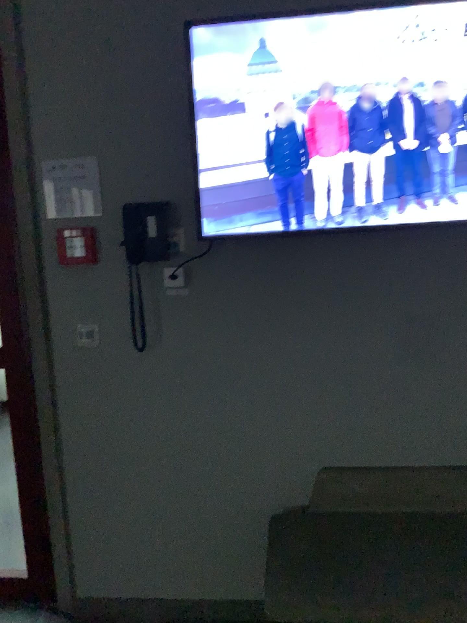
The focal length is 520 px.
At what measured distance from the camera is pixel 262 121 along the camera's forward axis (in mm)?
1744

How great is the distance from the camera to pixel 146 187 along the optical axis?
1890mm

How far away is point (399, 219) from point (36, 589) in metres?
2.10

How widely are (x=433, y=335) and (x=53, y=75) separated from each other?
165 cm

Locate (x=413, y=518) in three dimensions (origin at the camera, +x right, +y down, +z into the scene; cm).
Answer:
(63, 74, 180)

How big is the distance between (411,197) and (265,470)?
1.12 metres

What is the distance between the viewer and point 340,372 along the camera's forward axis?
189cm

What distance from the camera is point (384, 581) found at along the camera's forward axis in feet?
4.92

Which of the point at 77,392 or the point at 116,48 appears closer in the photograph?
the point at 116,48

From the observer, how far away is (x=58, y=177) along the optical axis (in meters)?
1.92

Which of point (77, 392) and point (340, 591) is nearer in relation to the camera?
point (340, 591)

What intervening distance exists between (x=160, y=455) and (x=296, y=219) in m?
1.04

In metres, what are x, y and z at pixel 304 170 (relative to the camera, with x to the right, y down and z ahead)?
(0.24, -0.45, 1.75)

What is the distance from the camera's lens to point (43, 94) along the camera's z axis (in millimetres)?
1892

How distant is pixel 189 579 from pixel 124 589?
0.28m

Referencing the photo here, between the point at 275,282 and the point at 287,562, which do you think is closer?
the point at 287,562

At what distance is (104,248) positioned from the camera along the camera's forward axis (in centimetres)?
193

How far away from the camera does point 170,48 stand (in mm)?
1811

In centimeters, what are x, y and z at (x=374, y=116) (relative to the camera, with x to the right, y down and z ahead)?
(47, -62, 170)

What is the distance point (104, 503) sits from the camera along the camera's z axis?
2.07m

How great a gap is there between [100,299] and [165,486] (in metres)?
0.77

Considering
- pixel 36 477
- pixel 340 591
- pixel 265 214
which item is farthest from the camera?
pixel 36 477

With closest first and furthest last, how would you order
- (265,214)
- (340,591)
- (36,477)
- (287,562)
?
(340,591), (287,562), (265,214), (36,477)
